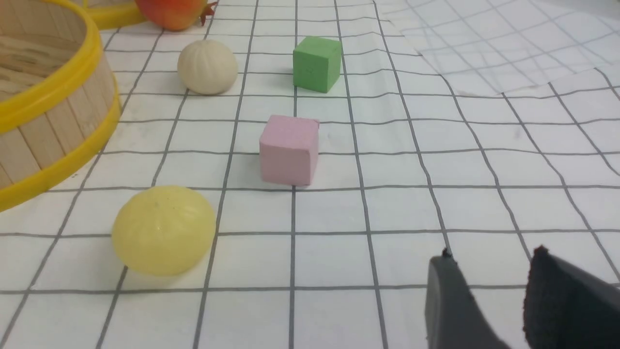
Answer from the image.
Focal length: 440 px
- the surface at column 404, row 274 distance from lens: 257 mm
- the surface at column 605, row 229 distance to camera: 285 mm
- the surface at column 400, row 44 vs the surface at column 131, row 295 farther: The surface at column 400, row 44
- the surface at column 139, row 86 range from camera: 399 mm
